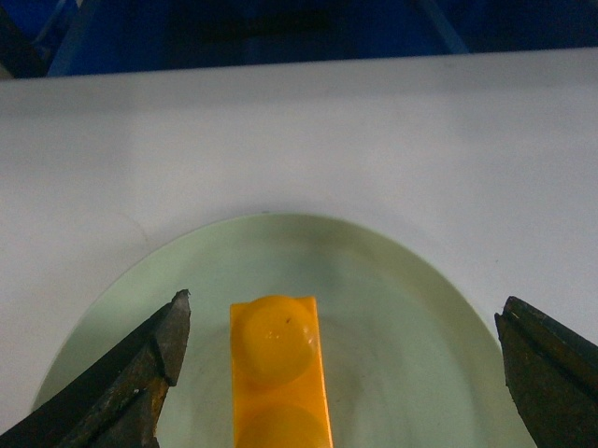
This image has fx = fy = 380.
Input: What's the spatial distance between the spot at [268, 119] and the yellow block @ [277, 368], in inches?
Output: 5.9 in
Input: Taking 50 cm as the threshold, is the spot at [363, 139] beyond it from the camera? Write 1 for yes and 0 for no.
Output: 0
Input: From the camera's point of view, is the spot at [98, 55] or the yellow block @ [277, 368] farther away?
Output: the spot at [98, 55]
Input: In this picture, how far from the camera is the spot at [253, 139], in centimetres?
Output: 20.7 cm
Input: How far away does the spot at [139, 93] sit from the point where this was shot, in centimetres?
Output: 21.8 cm
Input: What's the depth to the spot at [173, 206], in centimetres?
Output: 18.6 cm
